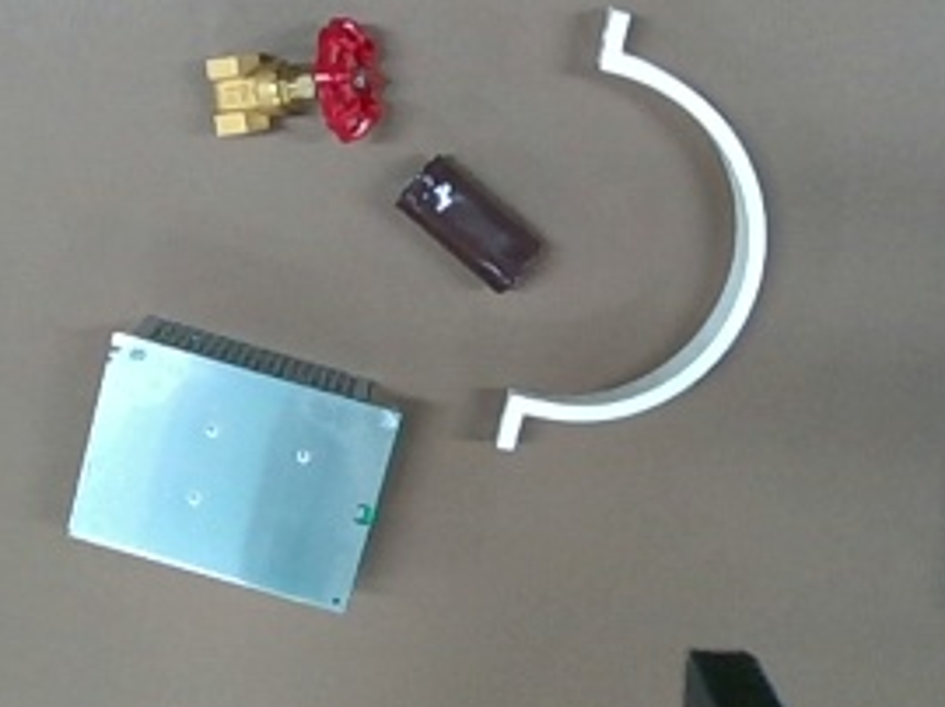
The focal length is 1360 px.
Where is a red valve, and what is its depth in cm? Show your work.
Location: (344, 71)
Endpoints: (350, 19), (350, 141)
Size in pixels = 141 - 19 = 122 px
Real size: about 5.1 cm
Distance from the camera = focal length * real size / size in pixels = 1360 * 5.1 / 122 = 56.9 cm
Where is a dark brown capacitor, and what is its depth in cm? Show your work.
Location: (446, 197)
Endpoints: (418, 176), (527, 275)
Size in pixels = sqrt((527 - 418)^2 + (275 - 176)^2) = 147 px
Real size: about 6.4 cm
Distance from the camera = focal length * real size / size in pixels = 1360 * 6.4 / 147 = 59.2 cm
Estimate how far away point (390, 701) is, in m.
0.650
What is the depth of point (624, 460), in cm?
62.2
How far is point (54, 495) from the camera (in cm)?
64.4
